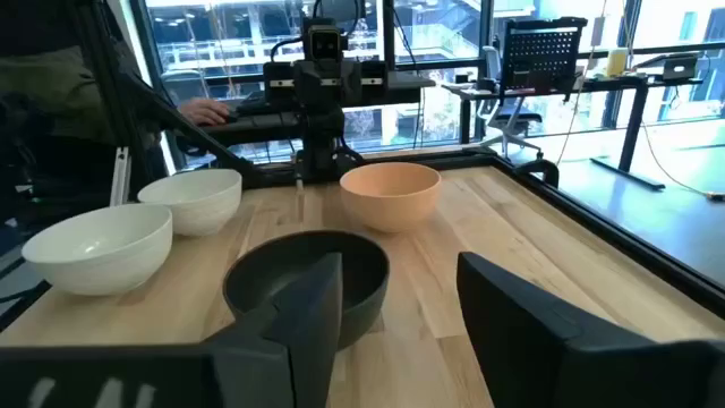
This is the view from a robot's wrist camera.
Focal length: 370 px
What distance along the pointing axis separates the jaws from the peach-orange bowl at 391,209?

0.374 m

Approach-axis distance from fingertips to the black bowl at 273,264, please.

0.253 m

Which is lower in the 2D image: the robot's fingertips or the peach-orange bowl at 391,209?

the robot's fingertips

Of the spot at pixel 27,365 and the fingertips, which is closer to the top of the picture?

the fingertips

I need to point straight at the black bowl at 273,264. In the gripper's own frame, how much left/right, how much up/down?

left: 0.114 m and down: 0.144 m

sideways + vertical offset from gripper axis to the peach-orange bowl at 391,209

right: 0.019 m and down: 0.127 m

